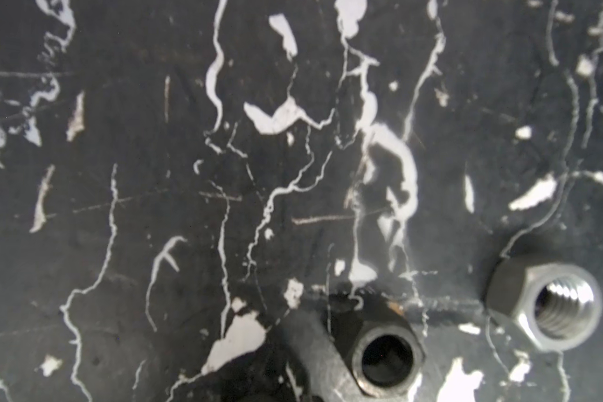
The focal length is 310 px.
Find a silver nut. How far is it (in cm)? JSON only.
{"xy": [561, 317], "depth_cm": 9.0}
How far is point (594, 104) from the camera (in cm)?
9.0
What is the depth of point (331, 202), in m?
0.09
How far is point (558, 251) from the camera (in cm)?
9.5
